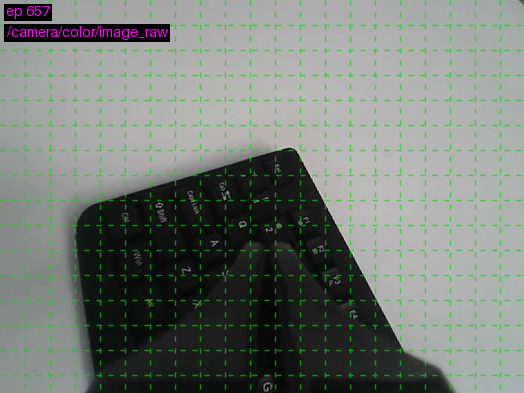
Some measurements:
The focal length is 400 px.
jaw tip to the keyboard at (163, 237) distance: 11.3 centimetres
